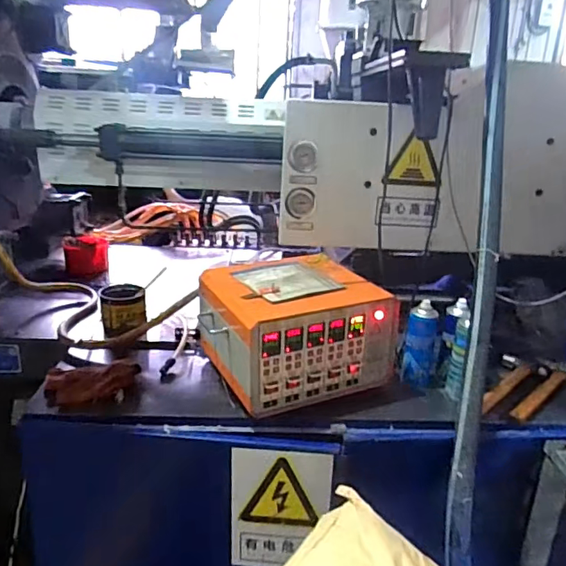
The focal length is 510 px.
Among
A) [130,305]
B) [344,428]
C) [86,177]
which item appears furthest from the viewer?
[86,177]

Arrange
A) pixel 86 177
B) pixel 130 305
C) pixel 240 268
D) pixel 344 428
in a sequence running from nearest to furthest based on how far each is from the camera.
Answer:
pixel 344 428
pixel 240 268
pixel 130 305
pixel 86 177

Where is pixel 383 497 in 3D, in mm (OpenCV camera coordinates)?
(195, 417, 987)

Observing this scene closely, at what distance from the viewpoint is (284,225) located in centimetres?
130.0

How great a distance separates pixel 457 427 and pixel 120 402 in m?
0.691

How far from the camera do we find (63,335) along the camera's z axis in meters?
1.297

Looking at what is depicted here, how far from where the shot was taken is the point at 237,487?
1008 millimetres

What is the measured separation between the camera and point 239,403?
1045mm

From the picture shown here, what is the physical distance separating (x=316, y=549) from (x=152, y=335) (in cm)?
82.4

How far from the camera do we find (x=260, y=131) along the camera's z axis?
1.464 metres

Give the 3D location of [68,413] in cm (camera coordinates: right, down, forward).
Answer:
(-44.6, 27.2, 105.9)

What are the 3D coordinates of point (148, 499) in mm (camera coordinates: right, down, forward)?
(-379, 611, 1433)

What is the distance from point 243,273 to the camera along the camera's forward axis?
1165 mm

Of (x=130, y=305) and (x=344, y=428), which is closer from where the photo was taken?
(x=344, y=428)

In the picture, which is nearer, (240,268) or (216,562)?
(240,268)

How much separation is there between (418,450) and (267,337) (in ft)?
1.220

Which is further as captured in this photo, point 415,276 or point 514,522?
point 415,276

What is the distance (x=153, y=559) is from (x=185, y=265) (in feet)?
3.396

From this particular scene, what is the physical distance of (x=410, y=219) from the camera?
1291 millimetres

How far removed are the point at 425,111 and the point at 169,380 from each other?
831 millimetres

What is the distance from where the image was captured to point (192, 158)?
1.471 meters

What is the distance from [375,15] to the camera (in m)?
1.408

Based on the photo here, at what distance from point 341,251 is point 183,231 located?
2.960 feet
